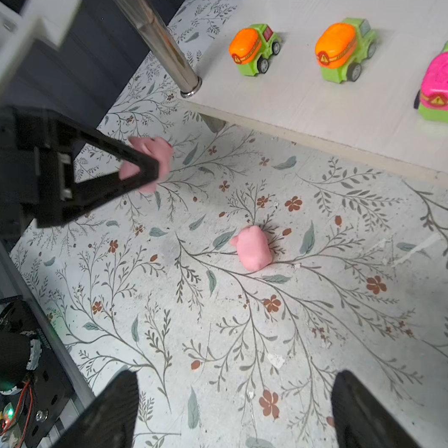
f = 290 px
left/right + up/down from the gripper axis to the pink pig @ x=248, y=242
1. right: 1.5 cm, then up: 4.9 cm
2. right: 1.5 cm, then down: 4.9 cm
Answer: 2
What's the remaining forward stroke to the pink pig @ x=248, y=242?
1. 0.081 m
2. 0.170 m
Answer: 2
